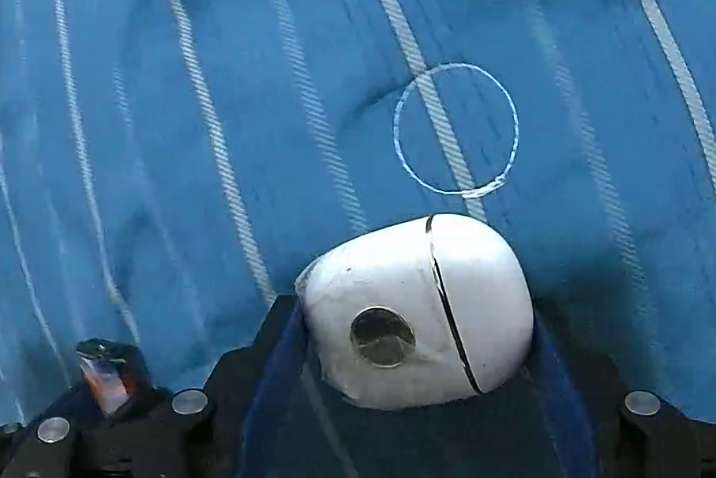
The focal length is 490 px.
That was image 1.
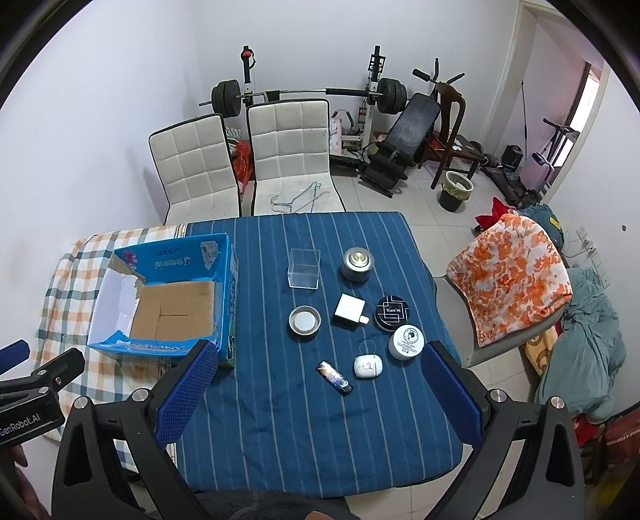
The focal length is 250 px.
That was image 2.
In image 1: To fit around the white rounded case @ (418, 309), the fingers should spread 5 cm.
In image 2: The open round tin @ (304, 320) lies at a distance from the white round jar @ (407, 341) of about 21 cm.
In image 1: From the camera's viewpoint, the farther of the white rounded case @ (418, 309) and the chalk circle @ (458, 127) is the chalk circle.
